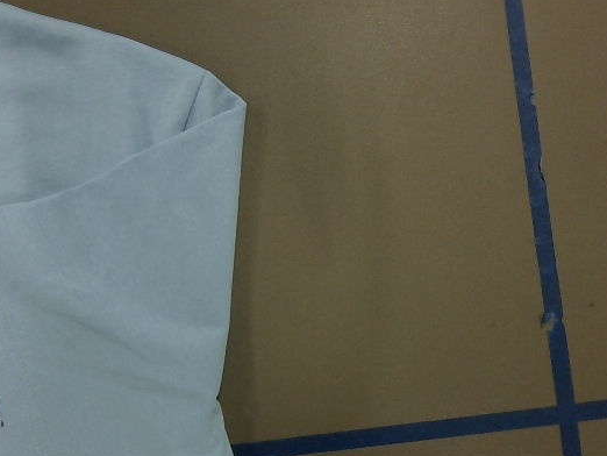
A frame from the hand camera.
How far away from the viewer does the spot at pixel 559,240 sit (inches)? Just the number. 11
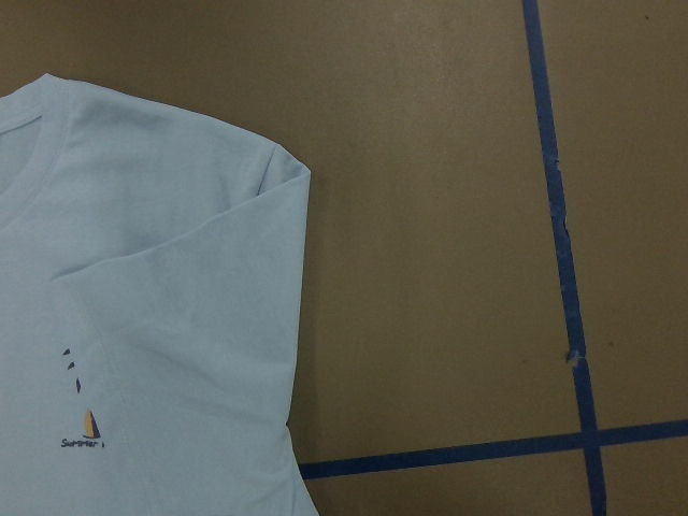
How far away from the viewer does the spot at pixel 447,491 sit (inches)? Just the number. 12
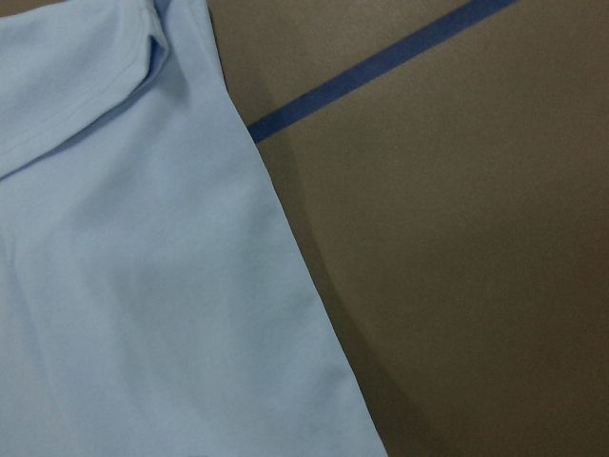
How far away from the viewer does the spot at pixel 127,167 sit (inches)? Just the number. 9
